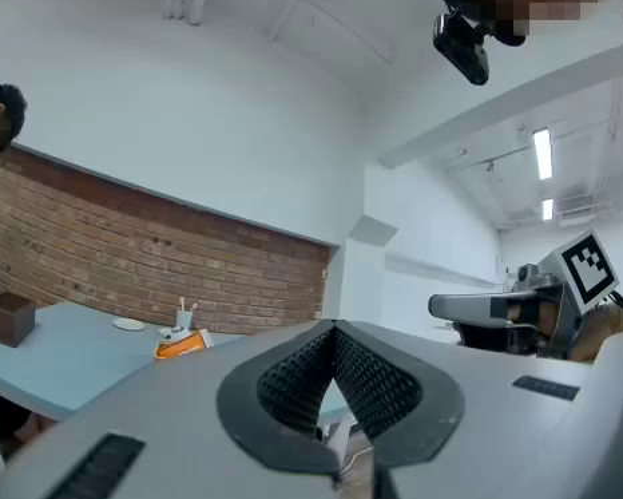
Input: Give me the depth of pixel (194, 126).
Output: That's 97.8 cm.
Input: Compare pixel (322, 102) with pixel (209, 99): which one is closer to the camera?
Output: Should be pixel (209, 99).
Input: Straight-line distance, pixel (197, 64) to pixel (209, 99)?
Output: About 33.3 cm apart.
